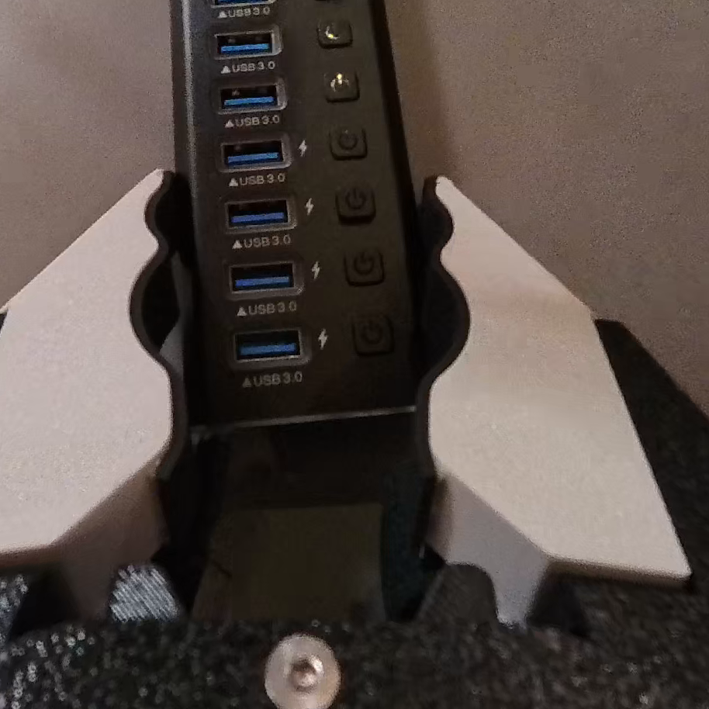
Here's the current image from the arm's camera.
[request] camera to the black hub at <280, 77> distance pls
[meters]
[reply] 0.125
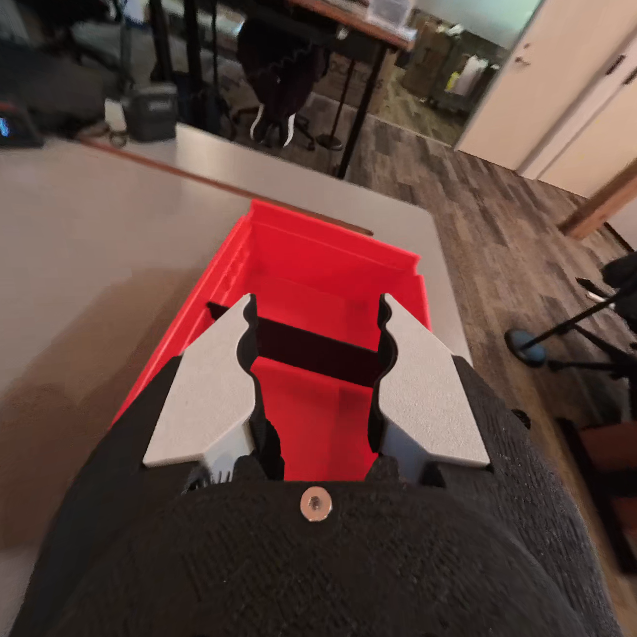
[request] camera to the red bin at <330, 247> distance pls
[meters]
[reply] 0.336
